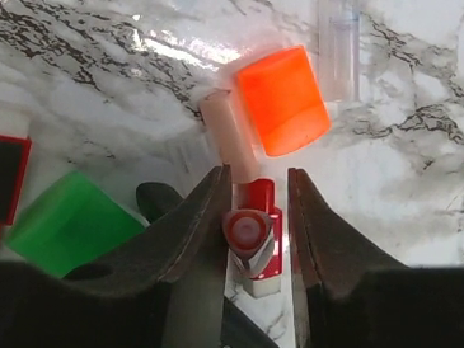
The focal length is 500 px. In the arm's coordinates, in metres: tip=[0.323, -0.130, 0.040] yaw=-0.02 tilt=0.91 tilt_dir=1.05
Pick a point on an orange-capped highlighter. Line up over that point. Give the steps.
Orange-capped highlighter: at (280, 92)
Going straight down, the gripper lands at: (237, 171)
Error right in the picture ≈ 0.015 m
Error up in the picture ≈ 0.025 m
Picture right, in the arm's axes = (cos(yaw), sin(yaw)) = (cos(-0.02), sin(-0.02)) = (1.000, -0.020)
Picture up, in the arm's axes = (-sin(yaw), cos(yaw)) = (0.020, 1.000)
Move = error right × picture right + error up × picture up = 0.015 × (1.000, -0.020) + 0.025 × (0.020, 1.000) = (0.015, 0.025) m
Target = tip + move = (0.323, -0.130) + (0.015, 0.025) = (0.338, -0.105) m
Distance to move = √(0.015² + 0.025²) = 0.029 m
Lined up before moving (within 0.02 m)? 0.029 ≥ 0.02, so no
